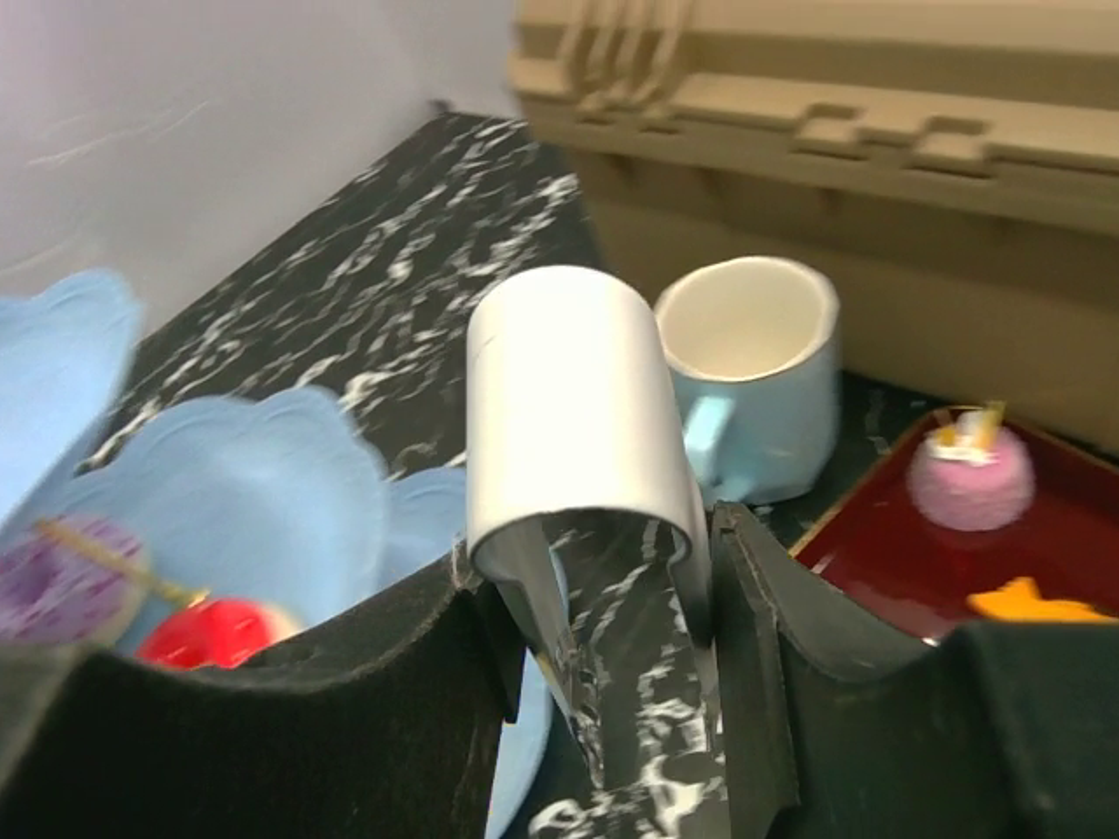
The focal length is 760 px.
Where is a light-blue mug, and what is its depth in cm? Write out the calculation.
Position in the image: (745, 313)
Endpoints: (736, 259), (790, 497)
Size in the image = √((790 - 736)² + (497 - 259)²) = 244 px
Actual size ≈ 12.3 cm
Distance = focal length × actual size / size in the image = 760 × 12.3 / 244 = 38.3 cm
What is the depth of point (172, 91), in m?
0.663
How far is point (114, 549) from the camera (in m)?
0.305
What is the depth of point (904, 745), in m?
0.042
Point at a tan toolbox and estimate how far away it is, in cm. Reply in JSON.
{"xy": [1079, 182], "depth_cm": 25.6}
